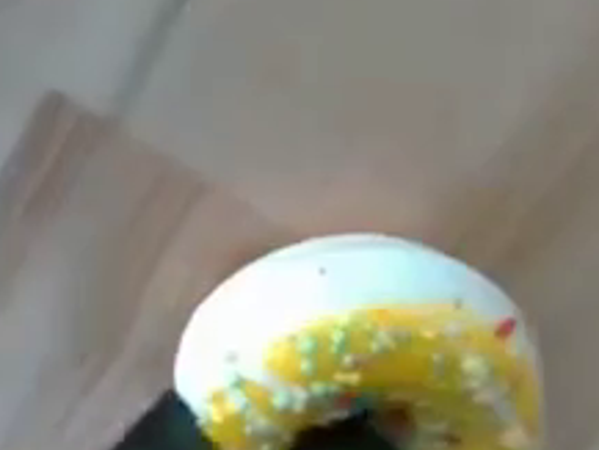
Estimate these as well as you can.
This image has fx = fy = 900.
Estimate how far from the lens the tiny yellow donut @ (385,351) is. 87 mm
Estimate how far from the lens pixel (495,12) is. 105 mm
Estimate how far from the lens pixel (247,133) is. 106 mm
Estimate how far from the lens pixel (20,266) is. 108 mm
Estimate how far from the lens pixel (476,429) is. 92 mm
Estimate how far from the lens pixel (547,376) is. 121 mm
